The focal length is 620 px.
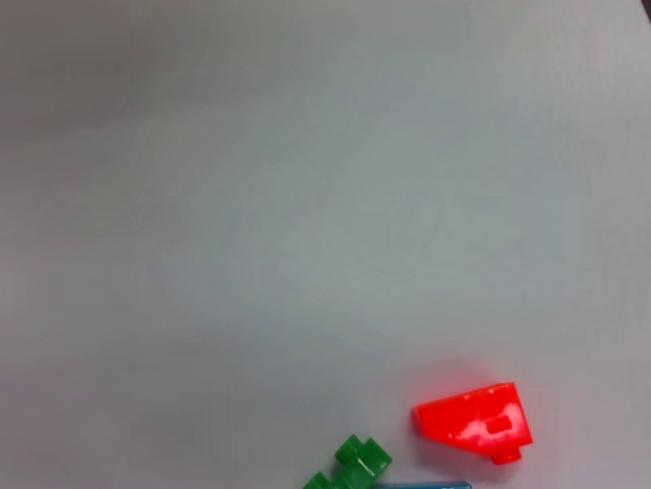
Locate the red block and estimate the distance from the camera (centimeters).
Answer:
(475, 422), 19.0 centimeters

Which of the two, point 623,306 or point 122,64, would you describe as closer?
point 623,306

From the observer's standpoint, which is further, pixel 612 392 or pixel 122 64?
pixel 122 64

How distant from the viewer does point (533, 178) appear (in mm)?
222

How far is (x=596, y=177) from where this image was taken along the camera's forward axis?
0.724ft

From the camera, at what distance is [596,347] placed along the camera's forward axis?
207 mm

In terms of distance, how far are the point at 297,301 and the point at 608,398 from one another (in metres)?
0.11

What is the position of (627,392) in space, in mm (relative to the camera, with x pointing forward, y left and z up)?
(203, -100, -47)

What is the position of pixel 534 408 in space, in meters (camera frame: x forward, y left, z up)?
(0.203, -0.070, -0.052)

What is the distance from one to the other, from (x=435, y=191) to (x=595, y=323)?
2.73 inches

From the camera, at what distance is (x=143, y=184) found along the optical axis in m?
0.23

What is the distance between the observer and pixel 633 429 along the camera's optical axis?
20.1cm

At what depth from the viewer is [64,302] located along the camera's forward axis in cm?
21.8

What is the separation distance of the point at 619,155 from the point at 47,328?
0.21 meters

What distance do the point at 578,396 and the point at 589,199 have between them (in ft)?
0.22

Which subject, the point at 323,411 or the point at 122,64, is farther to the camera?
the point at 122,64

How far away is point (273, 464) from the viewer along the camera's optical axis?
0.20m

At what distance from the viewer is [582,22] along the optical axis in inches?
9.26
